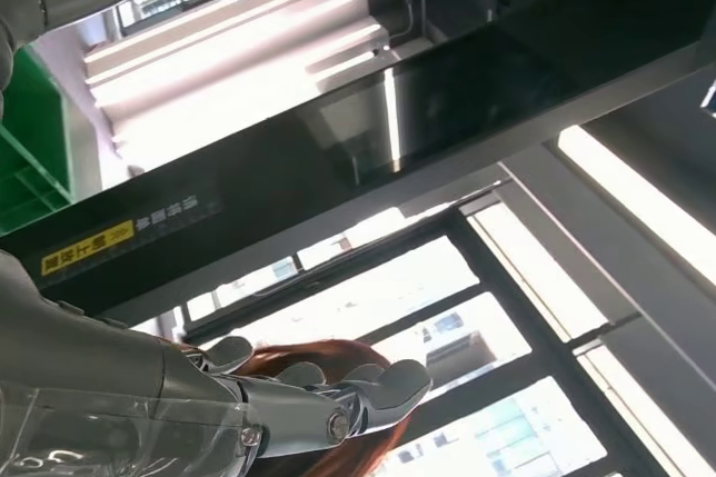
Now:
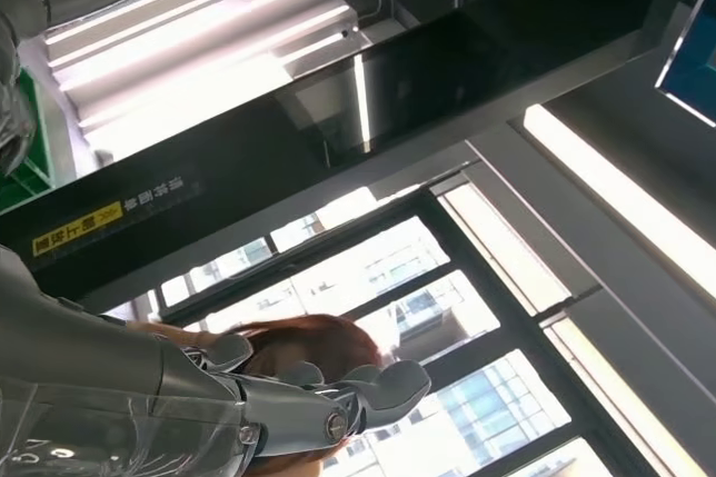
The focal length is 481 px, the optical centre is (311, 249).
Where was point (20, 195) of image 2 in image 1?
[38, 210]
